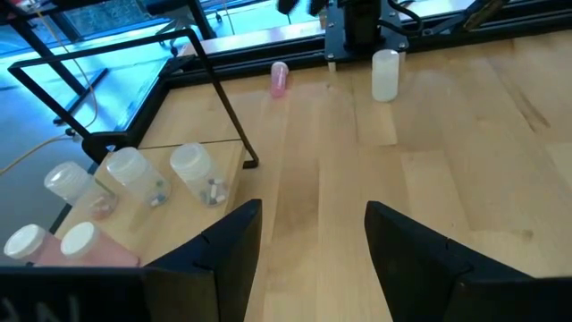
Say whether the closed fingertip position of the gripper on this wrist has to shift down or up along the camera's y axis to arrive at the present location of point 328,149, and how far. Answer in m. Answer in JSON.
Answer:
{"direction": "up", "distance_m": 0.036}

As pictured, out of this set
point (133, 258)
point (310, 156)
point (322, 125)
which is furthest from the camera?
point (322, 125)

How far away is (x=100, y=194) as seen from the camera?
302 millimetres

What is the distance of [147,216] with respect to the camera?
0.973 feet

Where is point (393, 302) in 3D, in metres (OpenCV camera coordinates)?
(0.030, 0.040, 0.083)

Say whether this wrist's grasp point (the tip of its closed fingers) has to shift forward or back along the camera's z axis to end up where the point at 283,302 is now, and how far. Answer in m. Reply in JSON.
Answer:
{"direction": "forward", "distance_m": 0.148}

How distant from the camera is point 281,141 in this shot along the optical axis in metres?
0.390

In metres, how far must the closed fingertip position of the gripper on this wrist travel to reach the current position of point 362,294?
0.174

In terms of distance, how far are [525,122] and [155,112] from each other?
20.88 inches

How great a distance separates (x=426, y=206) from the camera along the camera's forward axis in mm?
284

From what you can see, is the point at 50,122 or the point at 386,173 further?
the point at 50,122

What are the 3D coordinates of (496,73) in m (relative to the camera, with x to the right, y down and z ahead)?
(0.275, -0.119, 0.379)

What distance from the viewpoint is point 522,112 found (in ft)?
1.085

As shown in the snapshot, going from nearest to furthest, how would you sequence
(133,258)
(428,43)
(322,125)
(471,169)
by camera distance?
(133,258)
(471,169)
(322,125)
(428,43)

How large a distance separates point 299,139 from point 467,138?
19.7cm

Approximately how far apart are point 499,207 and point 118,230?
14.69 inches

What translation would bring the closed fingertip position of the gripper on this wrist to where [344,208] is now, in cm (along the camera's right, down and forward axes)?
(4.8, 2.8, 19.4)

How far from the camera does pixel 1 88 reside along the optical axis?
3.159 metres

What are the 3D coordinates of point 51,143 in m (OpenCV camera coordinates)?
(-1.854, -0.157, 2.233)

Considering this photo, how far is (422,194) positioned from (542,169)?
4.63 inches

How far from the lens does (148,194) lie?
11.46 inches

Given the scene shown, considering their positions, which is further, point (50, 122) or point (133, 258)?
point (50, 122)

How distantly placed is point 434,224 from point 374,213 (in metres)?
0.212

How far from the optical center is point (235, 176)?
304 mm

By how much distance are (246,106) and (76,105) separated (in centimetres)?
289.1

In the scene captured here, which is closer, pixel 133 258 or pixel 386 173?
pixel 133 258

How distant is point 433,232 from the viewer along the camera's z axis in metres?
0.076
